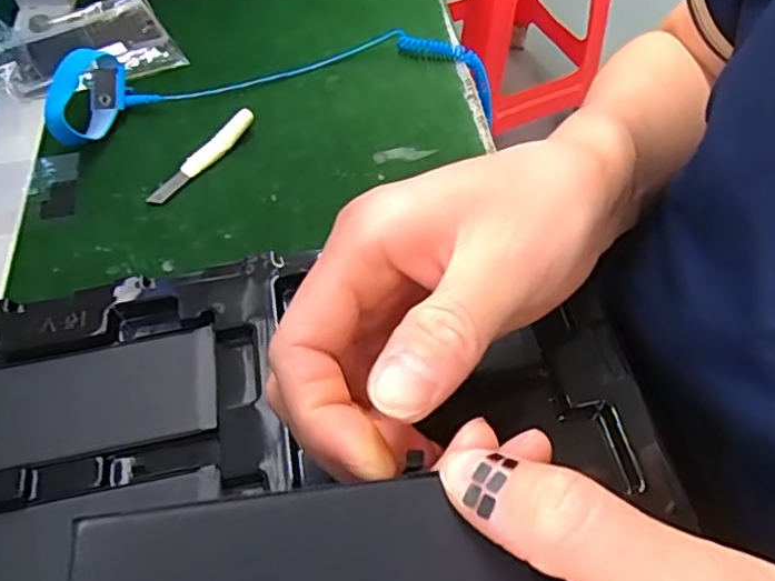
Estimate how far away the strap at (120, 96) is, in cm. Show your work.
Opposite edges: (44, 99), (489, 79)
True size ~ 30.9 cm
Size in pixels = sqrt((489 - 44)**2 + (99 - 79)**2) = 445 px
Focal length ~ 650 px
Distance from the camera = focal length * true size / size in pixels = 650 * 30.9 / 445 = 45.1 cm
